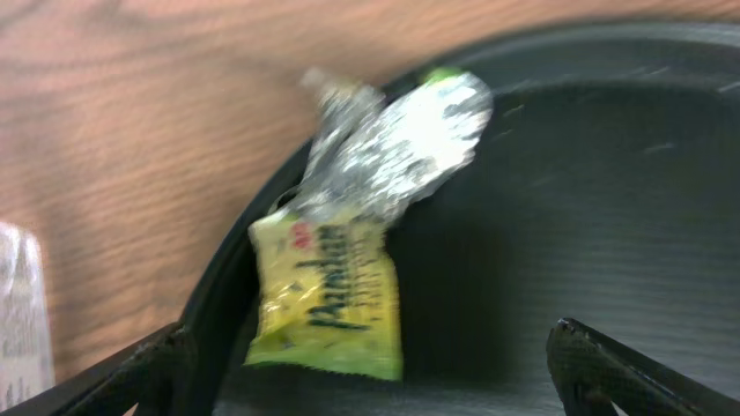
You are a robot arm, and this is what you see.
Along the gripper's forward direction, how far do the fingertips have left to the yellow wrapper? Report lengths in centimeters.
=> 3.8 cm.
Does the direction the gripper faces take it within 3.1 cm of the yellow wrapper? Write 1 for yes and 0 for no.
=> 1
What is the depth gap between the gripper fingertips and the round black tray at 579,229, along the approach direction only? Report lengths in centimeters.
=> 6.1 cm.
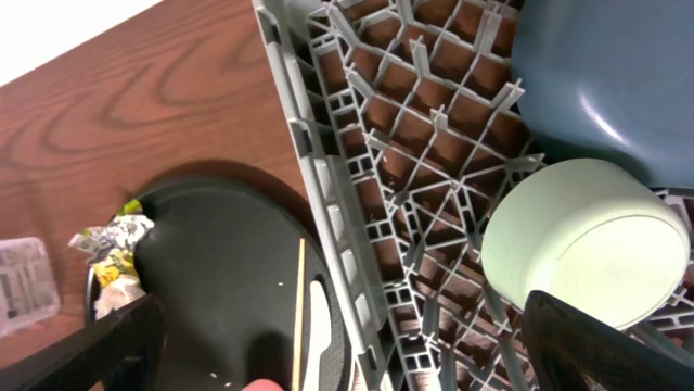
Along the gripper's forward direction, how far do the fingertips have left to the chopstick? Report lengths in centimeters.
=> 25.1 cm.
